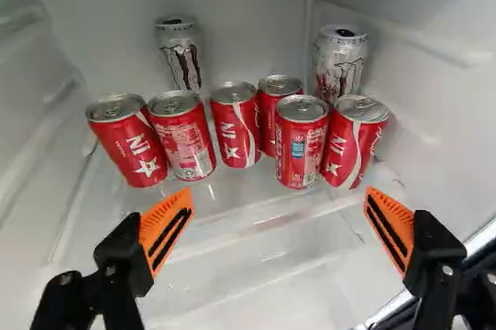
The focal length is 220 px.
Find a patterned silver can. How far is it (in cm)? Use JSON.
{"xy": [339, 56], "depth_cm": 24.7}
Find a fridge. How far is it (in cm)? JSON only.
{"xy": [277, 269], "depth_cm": 36.0}
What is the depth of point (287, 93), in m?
0.253
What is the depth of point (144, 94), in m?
0.360
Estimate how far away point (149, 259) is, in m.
0.123
